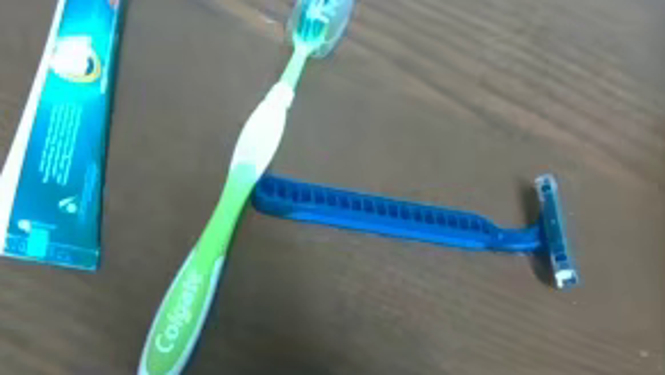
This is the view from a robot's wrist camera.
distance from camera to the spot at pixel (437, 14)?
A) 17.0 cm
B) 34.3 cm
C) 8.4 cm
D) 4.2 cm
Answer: B
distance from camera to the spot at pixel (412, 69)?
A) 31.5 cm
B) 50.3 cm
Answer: A
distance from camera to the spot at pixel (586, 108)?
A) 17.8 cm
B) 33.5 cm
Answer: B
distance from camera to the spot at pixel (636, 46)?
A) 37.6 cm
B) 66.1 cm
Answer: A
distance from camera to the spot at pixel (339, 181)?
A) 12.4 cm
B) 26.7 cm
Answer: B
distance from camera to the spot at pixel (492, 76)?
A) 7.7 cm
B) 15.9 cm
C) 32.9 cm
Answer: C
